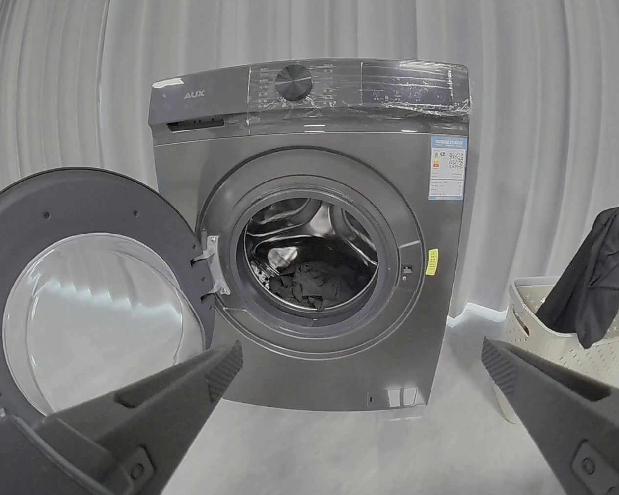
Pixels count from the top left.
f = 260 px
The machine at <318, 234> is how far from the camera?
788 millimeters or so.

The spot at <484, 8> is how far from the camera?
479 millimeters or so.

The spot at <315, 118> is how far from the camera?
383 millimeters or so.

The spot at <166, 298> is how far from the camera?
387 millimeters or so.

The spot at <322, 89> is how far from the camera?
362 millimeters or so.

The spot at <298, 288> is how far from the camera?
693 millimeters or so.

